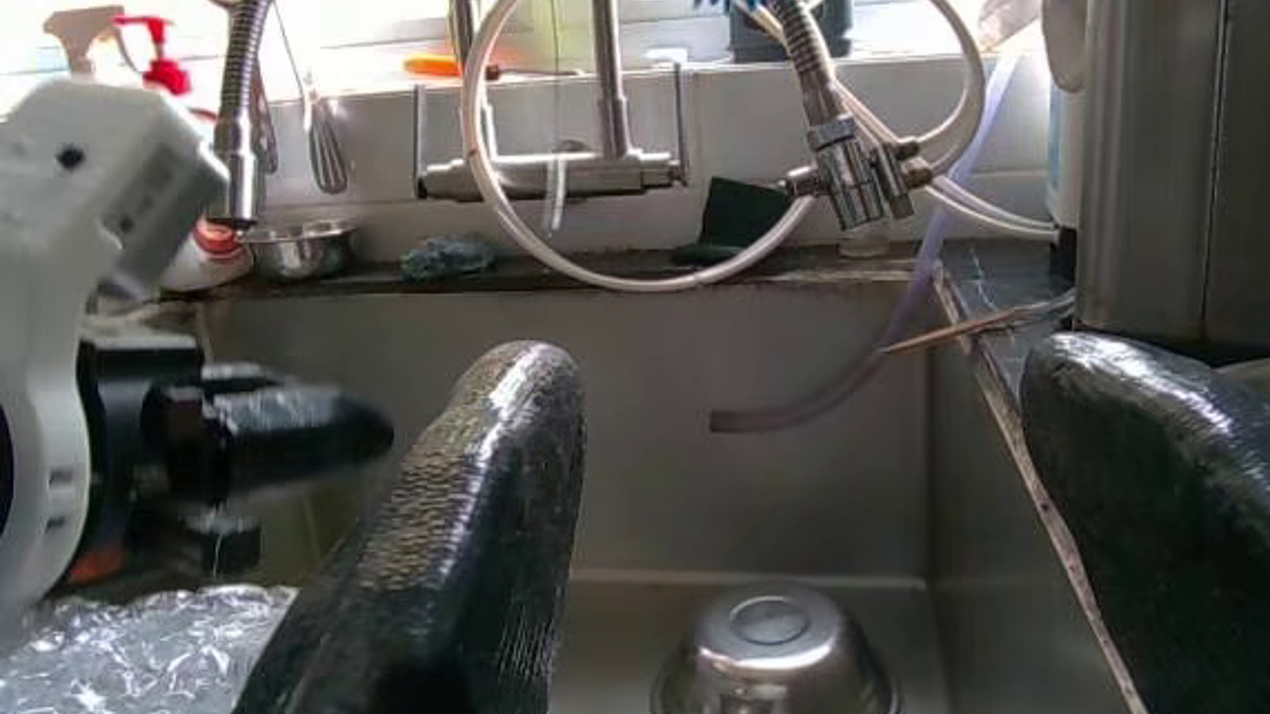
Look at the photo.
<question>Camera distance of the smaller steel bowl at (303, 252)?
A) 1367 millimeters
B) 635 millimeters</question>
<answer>B</answer>
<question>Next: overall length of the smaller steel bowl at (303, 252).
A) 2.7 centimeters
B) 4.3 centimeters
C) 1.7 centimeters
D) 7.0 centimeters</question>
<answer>D</answer>
